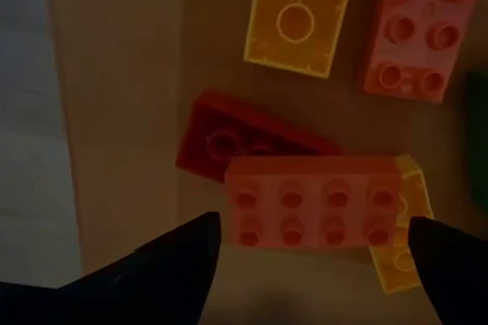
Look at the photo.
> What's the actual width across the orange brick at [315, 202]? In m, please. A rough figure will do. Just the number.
0.03
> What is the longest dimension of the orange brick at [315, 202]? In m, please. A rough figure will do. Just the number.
0.06
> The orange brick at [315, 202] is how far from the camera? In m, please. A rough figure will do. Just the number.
0.12
